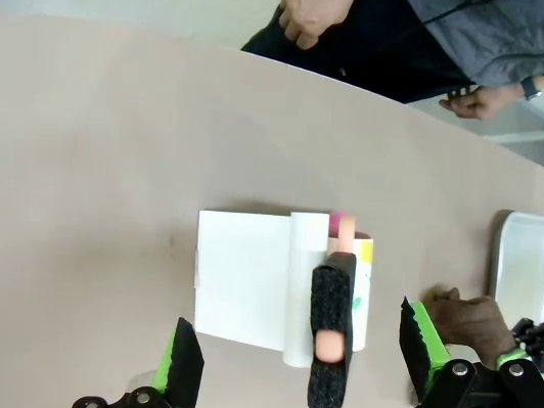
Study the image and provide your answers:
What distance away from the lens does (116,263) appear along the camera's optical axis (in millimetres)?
270

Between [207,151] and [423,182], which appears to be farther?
[423,182]

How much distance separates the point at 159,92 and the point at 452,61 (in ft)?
1.33

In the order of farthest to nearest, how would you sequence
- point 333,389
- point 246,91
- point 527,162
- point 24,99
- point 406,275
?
1. point 527,162
2. point 406,275
3. point 246,91
4. point 24,99
5. point 333,389

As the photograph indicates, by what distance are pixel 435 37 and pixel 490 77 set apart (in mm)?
102

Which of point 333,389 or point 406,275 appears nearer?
point 333,389

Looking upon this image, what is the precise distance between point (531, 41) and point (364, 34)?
0.23m

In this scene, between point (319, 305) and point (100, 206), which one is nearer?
point (319, 305)

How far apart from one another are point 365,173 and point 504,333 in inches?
9.59

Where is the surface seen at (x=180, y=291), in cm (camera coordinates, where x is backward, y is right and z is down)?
(-29.3, -7.6, 7.2)

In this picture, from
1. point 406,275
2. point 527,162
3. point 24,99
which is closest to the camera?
point 24,99

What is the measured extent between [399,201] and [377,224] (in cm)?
4.2

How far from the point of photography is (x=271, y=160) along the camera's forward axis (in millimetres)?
330

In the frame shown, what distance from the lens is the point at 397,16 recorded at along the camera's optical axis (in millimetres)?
425

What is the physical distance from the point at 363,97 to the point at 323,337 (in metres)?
0.28

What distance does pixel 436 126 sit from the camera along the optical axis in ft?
1.42

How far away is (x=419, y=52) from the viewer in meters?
0.47

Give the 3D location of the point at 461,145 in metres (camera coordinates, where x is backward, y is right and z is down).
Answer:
(-0.457, 0.259, -0.083)

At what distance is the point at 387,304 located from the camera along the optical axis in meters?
0.39

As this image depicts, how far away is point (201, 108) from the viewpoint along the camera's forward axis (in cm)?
30.1

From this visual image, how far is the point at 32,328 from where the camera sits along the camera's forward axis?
0.24 meters

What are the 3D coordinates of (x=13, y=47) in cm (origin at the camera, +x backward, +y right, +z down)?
(-22.7, -20.8, -12.8)

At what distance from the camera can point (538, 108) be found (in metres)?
1.99
